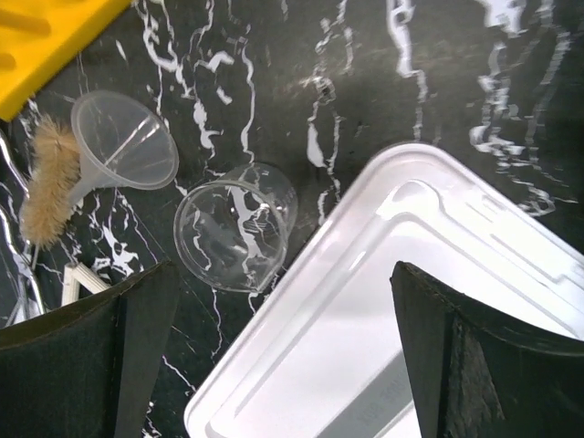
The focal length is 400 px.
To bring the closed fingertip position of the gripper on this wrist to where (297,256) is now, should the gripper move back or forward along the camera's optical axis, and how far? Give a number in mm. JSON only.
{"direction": "forward", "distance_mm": 120}

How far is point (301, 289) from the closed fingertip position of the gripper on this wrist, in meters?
0.117

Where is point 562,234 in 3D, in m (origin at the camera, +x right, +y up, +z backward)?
(0.169, -0.010, -0.240)

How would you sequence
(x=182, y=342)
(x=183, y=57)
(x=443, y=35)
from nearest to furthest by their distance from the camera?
(x=443, y=35)
(x=183, y=57)
(x=182, y=342)

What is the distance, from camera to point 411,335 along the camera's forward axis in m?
0.120

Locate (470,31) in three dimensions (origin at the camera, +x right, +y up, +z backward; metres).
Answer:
(0.099, 0.104, -0.216)

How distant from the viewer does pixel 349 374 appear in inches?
10.81

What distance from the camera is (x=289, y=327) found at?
27.1 cm

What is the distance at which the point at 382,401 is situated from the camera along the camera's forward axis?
0.277 metres

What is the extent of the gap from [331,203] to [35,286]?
9.07 inches

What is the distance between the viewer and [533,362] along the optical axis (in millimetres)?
58

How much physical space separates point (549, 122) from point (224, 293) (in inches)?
9.27

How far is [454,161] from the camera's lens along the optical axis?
22.7cm

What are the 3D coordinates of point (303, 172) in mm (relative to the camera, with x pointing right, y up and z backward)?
(7, 30, -252)

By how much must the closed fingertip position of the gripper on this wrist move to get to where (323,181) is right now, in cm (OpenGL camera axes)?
(2.3, 4.3, -10.3)

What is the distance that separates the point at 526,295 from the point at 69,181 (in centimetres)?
29.6

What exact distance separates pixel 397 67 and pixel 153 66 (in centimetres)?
14.7

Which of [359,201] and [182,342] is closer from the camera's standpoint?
[359,201]

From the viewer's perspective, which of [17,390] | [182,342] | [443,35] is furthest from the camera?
[182,342]

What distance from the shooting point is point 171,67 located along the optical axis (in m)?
0.245

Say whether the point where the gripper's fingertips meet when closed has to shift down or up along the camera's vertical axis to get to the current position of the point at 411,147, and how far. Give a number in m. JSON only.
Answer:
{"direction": "up", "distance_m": 0.061}

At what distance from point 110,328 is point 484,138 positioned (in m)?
0.221

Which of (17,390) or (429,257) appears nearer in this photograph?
(17,390)

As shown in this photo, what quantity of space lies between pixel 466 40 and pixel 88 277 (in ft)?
0.944

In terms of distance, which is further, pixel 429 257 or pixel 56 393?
pixel 429 257

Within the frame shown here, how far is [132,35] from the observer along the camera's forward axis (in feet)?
0.795

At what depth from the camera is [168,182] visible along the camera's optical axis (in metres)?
0.264
